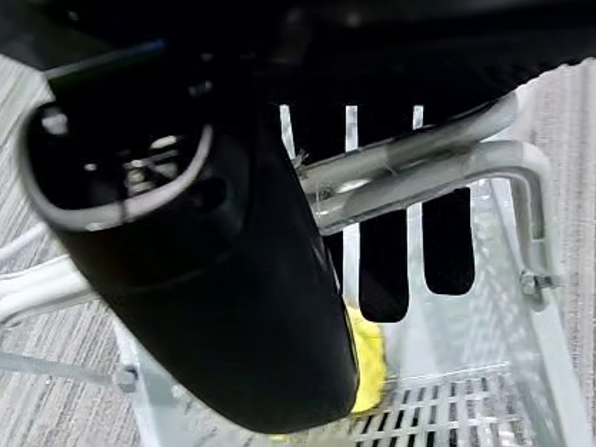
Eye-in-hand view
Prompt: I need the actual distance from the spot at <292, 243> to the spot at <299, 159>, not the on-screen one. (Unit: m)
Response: The real-world distance between the spot at <292, 243> and the spot at <299, 159> is approximately 0.063 m.

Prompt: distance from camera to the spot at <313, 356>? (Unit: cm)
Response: From the viewpoint of this photo, the spot at <313, 356> is 7.4 cm away.

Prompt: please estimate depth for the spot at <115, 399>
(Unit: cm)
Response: The spot at <115, 399> appears at a camera distance of 70.8 cm.

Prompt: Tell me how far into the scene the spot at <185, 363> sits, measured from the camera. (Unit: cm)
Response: Along the camera's viewing axis, the spot at <185, 363> is 6.7 cm out.

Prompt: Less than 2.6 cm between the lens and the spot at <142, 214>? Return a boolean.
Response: False

